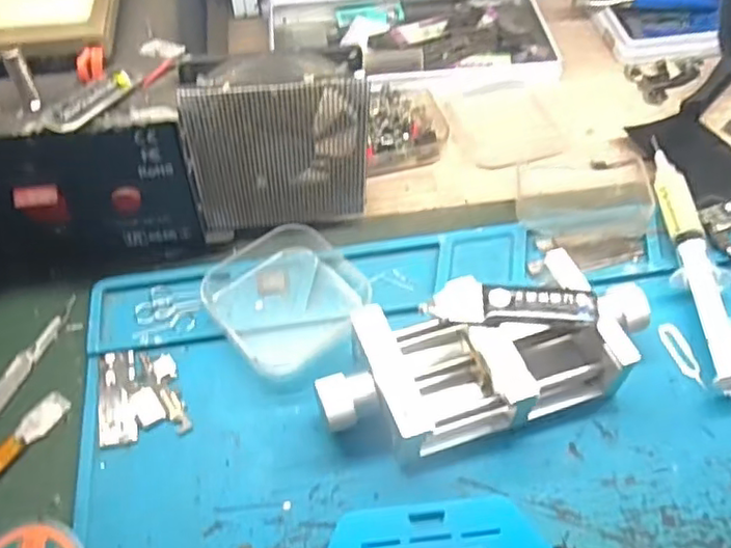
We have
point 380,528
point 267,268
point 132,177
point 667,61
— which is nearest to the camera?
point 380,528

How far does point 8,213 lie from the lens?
276mm

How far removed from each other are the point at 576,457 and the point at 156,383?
0.570ft

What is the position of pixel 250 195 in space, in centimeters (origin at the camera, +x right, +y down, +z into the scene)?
(-5.5, -3.8, 31.1)

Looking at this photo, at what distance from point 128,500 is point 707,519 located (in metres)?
0.216

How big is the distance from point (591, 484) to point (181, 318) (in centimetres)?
18.5

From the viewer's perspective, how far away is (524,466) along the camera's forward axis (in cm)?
25.9

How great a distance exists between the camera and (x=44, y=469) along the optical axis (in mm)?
254

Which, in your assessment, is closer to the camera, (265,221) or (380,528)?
(380,528)

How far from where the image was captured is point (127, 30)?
285mm

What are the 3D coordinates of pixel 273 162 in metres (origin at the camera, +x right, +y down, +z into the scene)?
(-0.043, -0.052, 0.301)

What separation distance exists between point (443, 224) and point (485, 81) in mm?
116

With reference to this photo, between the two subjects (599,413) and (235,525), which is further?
(599,413)

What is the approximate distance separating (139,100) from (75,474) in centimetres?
15.3

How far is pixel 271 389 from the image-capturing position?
273 mm

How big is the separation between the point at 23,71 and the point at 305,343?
0.156 meters

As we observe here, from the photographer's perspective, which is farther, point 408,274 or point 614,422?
point 408,274

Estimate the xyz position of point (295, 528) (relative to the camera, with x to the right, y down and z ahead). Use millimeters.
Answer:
(-26, 95, 242)

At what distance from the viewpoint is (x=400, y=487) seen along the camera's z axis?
25.3 centimetres

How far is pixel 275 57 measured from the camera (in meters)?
0.277

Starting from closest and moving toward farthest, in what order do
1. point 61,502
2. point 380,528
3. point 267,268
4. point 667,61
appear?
point 380,528
point 61,502
point 267,268
point 667,61

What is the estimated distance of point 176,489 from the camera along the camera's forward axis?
0.819 feet

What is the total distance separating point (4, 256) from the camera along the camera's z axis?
11.57 inches
